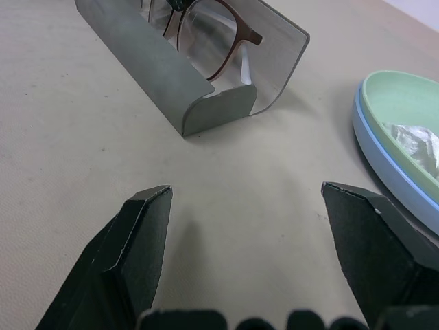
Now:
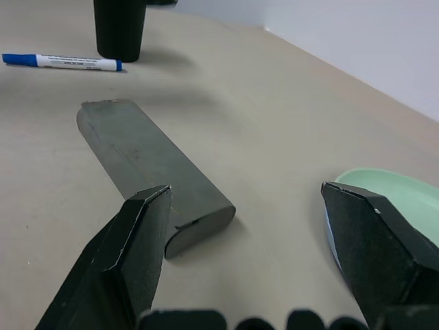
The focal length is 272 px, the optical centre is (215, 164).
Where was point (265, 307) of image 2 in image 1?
[289, 191]
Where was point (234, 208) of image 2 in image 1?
[257, 90]
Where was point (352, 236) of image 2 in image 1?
on the gripper
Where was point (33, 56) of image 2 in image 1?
out of view
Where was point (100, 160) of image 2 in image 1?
[103, 39]
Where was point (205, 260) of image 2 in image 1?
[224, 143]
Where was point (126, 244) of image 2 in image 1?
on the gripper
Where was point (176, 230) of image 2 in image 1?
[195, 99]
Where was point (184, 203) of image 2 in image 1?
[203, 74]
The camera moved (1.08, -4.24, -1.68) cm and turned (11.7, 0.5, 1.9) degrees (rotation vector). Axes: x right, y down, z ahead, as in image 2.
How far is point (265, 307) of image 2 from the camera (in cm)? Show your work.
In image 1: (289, 191)
Lens distortion: small
With the camera's turn undone = (289, 191) rotated by (-11.7, -0.5, -1.9) degrees = (291, 246)
Disparity in y = 246 - 307 = -61 px
Pixels from centre = 246 - 164 = 82 px
Depth = (focal length · move down - pixels from centre · move ahead) / disparity = (272 · (-4.24) - 82 · (-1.68)) / (-61) = (-1153.28 - (-137.76)) / (-61) = -1015.52 / (-61) = 16.6 cm
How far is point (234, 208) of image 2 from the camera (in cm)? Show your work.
In image 1: (257, 90)
Lens distortion: small
With the camera's turn undone = (257, 90) rotated by (-11.7, -0.5, -1.9) degrees = (252, 146)
Disparity in y = 146 - 208 = -62 px
Pixels from centre = 146 - 164 = -18 px
Depth = (focal length · move down - pixels from centre · move ahead) / disparity = (272 · (-4.24) - (-18) · (-1.68)) / (-62) = (-1153.28 - 30.24) / (-62) = -1183.52 / (-62) = 19.1 cm
